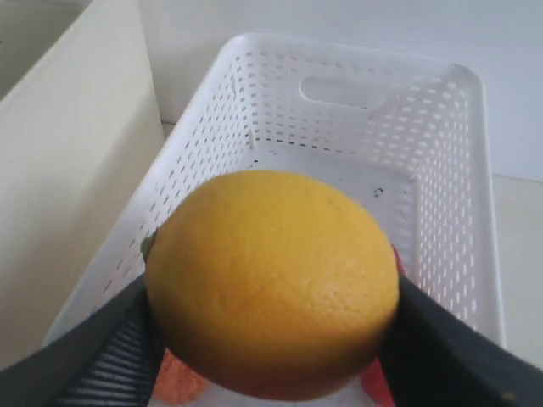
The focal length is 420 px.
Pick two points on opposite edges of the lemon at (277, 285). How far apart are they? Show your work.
Actual span ≈ 5.8 cm
Endpoints: (146, 285), (398, 285)
Apparent span = 398 − 146 = 252 px
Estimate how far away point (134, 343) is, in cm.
9.5
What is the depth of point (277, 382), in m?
0.074
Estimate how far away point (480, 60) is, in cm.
23.5
